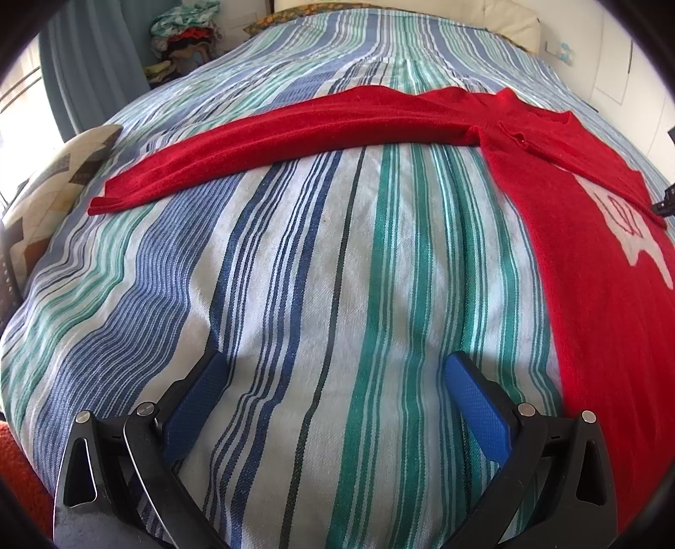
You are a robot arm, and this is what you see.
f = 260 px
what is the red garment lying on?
it's lying on the bed's striped cover.

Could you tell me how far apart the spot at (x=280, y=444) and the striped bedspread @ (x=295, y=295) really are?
About 57 millimeters

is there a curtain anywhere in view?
yes, on the left

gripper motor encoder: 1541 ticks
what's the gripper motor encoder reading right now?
the gripper motor encoder reads 1541 ticks.

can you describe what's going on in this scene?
a red long-sleeved garment is spread out on a bed with a blue, green and white striped cover. two black gripper jaws with blue pads reach in from the bottom. there's a curtain, a patterned cushion and a pile of folded fabric off to the left, with white walls or cupboards on the right.

